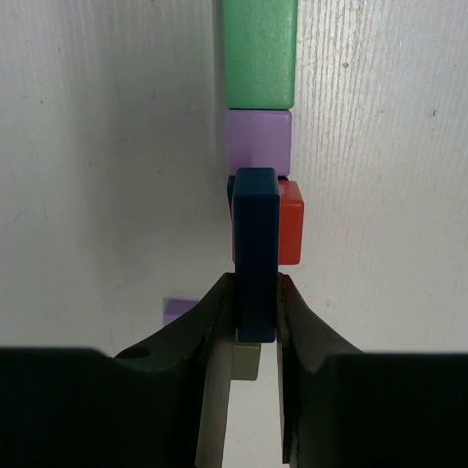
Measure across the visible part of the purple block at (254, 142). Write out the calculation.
Physical size ≈ 2.9 cm
Edge pixels: (228, 142), (291, 143)
Size in pixels = sqrt((291 - 228)^2 + (143 - 142)^2) = 63 px
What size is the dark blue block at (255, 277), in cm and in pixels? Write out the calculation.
Physical size ≈ 6.5 cm
Edge pixels: (255, 168), (255, 341)
Size in pixels = 341 - 168 = 173 px
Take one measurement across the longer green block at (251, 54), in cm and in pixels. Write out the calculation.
Physical size ≈ 2.9 cm
Edge pixels: (225, 54), (295, 54)
Size in pixels = 295 - 225 = 70 px
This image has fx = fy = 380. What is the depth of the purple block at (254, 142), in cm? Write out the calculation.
Distance = focal length * physical size / size in pixels = 380 * 2.9 / 63 = 17.5 cm
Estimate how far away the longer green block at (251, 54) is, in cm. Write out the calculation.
Distance = focal length * physical size / size in pixels = 380 * 2.9 / 70 = 15.7 cm
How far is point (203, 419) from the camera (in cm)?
6.9
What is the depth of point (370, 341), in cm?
26.6
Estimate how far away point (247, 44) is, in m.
0.155
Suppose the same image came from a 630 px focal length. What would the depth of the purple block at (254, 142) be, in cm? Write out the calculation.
Distance = focal length * physical size / size in pixels = 630 * 2.9 / 63 = 29.0 cm
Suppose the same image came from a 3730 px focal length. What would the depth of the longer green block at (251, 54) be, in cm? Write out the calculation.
Distance = focal length * physical size / size in pixels = 3730 * 2.9 / 70 = 154.5 cm
